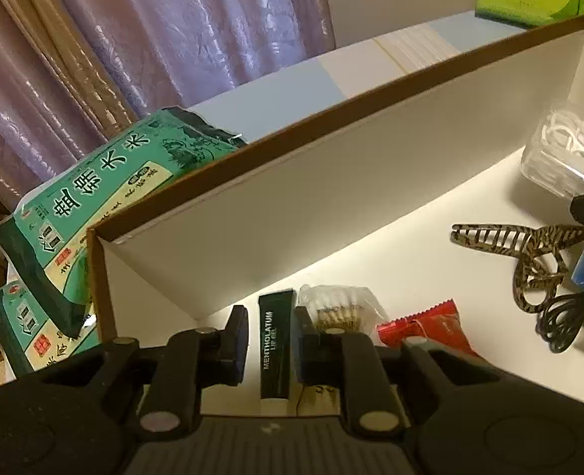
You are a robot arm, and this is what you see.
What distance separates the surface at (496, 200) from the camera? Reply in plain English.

From the viewpoint of this photo, the surface at (496, 200) is 242 mm away.

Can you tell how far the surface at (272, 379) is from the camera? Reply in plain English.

The estimated depth of the surface at (272, 379) from the camera is 201 mm.

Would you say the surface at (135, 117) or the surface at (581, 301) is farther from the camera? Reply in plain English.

Out of the surface at (135, 117) and the surface at (581, 301), the one further from the camera is the surface at (135, 117).

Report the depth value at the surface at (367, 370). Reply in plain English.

The camera sees the surface at (367, 370) at a depth of 82 mm.

